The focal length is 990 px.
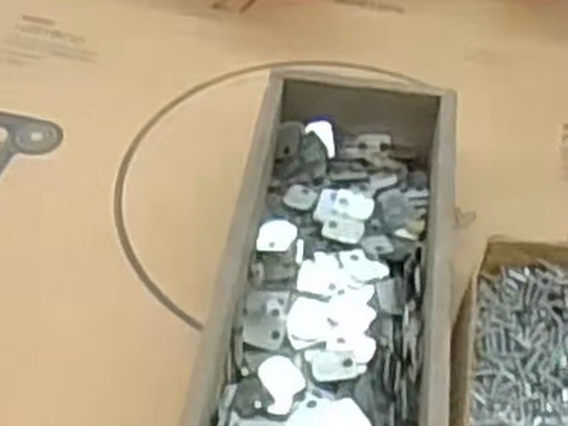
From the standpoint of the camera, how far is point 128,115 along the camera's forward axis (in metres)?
0.58

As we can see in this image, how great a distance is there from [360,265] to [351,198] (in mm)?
42

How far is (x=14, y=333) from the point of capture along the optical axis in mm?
481

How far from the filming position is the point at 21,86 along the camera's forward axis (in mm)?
596

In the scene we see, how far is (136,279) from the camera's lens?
499 millimetres

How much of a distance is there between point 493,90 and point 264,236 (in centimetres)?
20.7

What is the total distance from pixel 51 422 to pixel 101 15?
298 mm

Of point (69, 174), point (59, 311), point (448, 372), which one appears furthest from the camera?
point (69, 174)

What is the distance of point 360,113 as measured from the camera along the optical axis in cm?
54.2

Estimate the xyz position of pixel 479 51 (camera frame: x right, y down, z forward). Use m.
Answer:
(0.127, -0.105, 0.638)

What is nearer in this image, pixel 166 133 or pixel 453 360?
pixel 453 360

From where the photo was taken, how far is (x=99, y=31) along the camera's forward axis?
639 millimetres

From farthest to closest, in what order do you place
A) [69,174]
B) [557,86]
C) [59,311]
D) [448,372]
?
[557,86] → [69,174] → [59,311] → [448,372]

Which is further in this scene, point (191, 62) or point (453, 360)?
point (191, 62)

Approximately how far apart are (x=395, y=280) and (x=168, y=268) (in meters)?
0.12

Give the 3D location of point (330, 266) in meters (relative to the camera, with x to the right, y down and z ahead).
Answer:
(0.023, 0.026, 0.481)

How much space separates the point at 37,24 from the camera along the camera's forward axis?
63.8cm

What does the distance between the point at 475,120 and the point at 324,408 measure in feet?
0.80

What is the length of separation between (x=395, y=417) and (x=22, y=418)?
0.555 feet

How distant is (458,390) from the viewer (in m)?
0.39

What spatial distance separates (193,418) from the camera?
377 millimetres

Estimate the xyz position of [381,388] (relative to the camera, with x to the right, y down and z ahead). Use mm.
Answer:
(42, 75, 429)

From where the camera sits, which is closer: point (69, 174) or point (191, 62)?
point (69, 174)
